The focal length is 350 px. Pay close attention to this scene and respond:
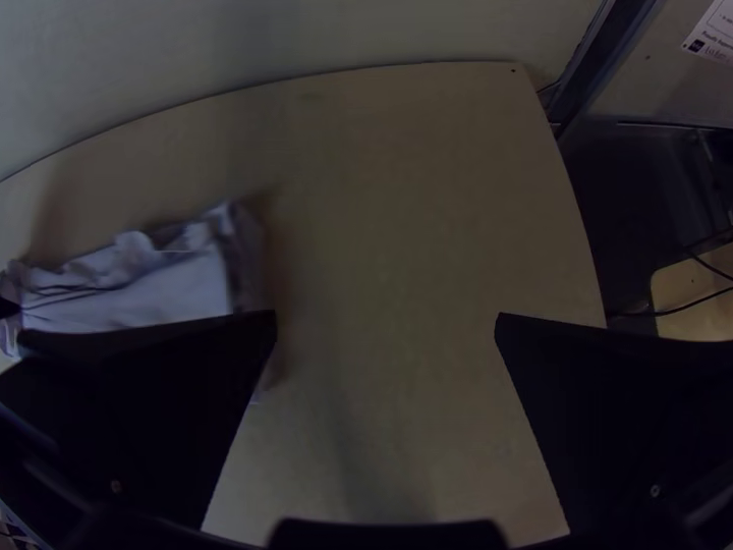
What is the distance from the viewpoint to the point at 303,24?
347 mm

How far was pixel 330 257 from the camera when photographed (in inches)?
14.79

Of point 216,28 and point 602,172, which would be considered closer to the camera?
point 216,28

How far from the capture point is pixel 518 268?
364 millimetres

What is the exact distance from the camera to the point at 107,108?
0.408 m

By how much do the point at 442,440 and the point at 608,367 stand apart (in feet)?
1.059

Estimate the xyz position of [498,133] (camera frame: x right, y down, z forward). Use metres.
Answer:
(0.166, -0.176, 0.394)

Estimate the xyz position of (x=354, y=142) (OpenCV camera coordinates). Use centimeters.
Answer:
(-1.5, -15.9, 39.9)

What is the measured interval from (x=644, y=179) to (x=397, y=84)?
1.624m

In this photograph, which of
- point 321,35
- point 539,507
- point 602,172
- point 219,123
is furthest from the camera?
point 602,172

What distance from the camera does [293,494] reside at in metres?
0.329

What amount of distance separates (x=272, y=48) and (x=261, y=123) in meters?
0.106

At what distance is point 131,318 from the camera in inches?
14.49

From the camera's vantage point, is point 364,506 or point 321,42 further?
point 321,42

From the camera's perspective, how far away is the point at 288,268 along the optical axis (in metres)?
0.375

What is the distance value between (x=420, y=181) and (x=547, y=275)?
18.2 centimetres

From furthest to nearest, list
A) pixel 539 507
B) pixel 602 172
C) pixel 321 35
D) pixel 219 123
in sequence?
pixel 602 172 → pixel 219 123 → pixel 321 35 → pixel 539 507

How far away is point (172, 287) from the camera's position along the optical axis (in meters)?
0.372

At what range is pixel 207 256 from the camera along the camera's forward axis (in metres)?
0.378

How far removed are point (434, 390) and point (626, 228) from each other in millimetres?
1463

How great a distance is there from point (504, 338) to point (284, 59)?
460 millimetres

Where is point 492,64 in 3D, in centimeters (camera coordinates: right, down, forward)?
(18.1, -30.1, 41.6)

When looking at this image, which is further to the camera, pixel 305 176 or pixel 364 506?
pixel 305 176
